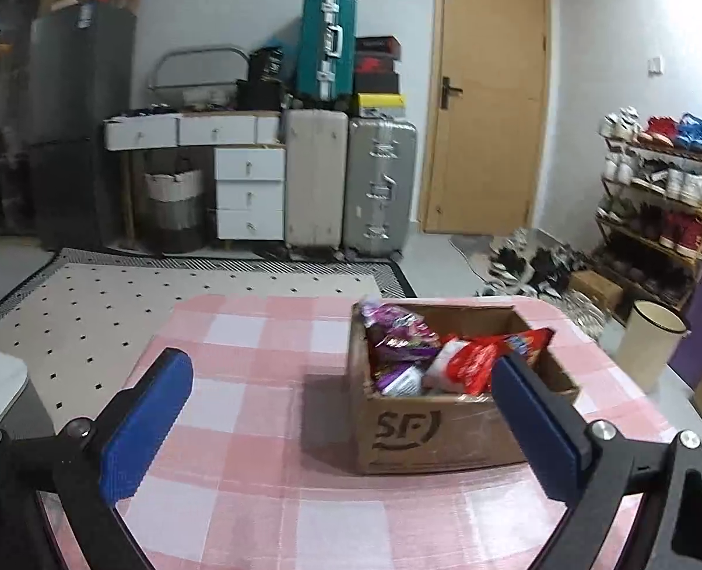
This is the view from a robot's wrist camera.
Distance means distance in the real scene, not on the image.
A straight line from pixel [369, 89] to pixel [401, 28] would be 0.63 m long.
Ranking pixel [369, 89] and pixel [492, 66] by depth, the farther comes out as pixel [492, 66].
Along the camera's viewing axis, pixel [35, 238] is 1.68 m out.
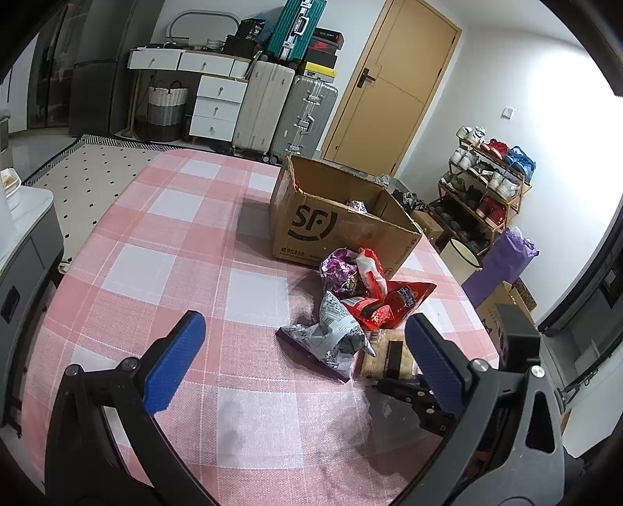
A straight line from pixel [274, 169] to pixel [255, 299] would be 0.40 m long.
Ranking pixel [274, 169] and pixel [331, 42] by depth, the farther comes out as pixel [331, 42].
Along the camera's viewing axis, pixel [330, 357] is 0.21 m out.
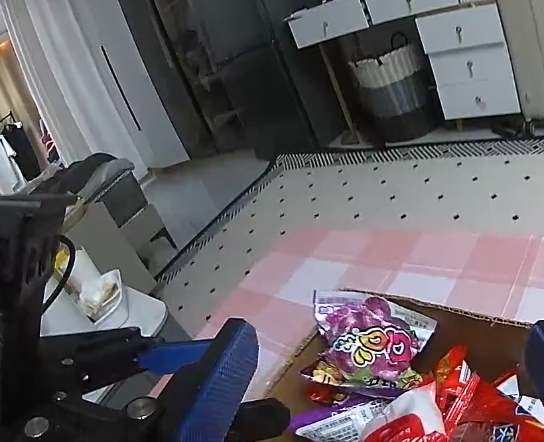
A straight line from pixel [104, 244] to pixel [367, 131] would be 1.40 m long.
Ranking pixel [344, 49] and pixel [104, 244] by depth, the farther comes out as pixel [344, 49].
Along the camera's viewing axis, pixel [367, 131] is 2.04 m out.
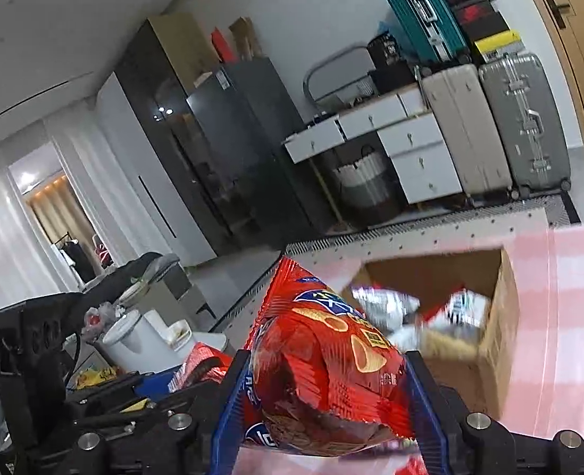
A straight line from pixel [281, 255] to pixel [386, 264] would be 2.09 m long.
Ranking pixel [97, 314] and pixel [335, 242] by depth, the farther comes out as pixel [335, 242].
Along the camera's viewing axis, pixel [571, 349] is 0.23 m out.
